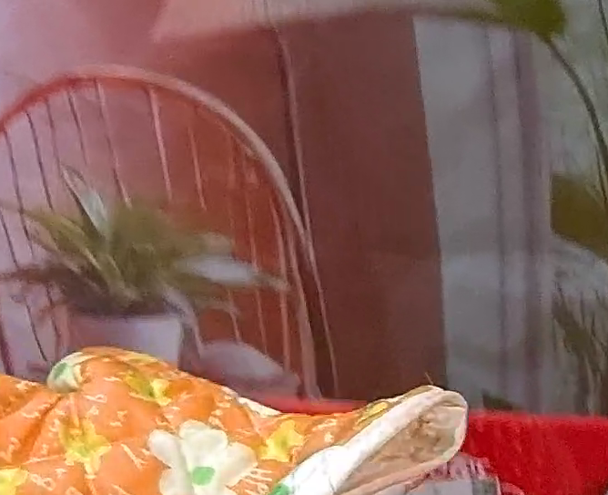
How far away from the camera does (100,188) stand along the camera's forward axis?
0.660 m

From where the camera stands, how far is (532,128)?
19.91 inches

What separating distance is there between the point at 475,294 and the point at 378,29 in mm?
233

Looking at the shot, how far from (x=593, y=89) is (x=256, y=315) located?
36.9cm

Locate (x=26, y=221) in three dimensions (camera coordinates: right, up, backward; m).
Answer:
(-0.303, 0.037, -0.708)

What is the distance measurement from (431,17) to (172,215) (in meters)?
0.302

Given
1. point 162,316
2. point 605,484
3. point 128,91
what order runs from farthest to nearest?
1. point 162,316
2. point 128,91
3. point 605,484

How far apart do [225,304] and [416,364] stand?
0.192 metres

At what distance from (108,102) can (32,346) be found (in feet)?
1.076

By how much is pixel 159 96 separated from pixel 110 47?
0.070 m

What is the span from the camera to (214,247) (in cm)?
63.7

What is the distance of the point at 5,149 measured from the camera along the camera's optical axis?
0.686 m

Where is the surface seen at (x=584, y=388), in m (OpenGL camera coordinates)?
(0.247, -0.115, -0.550)

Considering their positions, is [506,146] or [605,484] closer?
[605,484]

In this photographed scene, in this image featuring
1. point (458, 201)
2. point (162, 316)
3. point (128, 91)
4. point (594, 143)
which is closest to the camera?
point (594, 143)

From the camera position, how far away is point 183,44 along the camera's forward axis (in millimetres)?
581

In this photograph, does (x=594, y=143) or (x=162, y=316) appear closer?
(x=594, y=143)

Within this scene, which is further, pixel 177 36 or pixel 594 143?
pixel 177 36

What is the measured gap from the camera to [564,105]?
0.490m

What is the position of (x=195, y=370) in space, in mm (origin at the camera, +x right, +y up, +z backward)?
(-113, -127, -693)

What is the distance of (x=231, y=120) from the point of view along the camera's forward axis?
0.590m

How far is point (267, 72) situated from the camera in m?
0.565

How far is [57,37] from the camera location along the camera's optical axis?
619 millimetres
